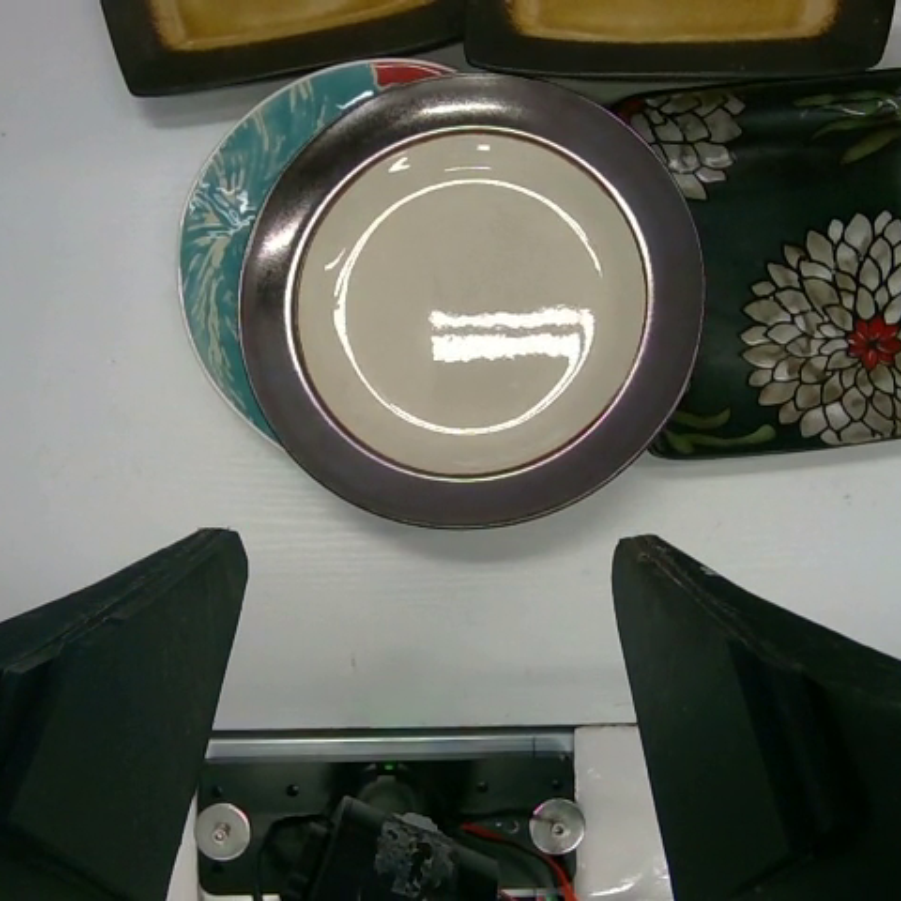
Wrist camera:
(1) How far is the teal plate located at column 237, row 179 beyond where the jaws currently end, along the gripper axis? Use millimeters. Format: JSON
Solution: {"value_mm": 268}
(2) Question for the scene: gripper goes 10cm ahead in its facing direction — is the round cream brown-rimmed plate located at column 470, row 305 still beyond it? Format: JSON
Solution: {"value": true}
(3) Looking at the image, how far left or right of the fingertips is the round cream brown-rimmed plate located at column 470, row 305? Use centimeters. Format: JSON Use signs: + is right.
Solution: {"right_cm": 1.3}
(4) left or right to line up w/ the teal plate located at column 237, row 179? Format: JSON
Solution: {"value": "left"}
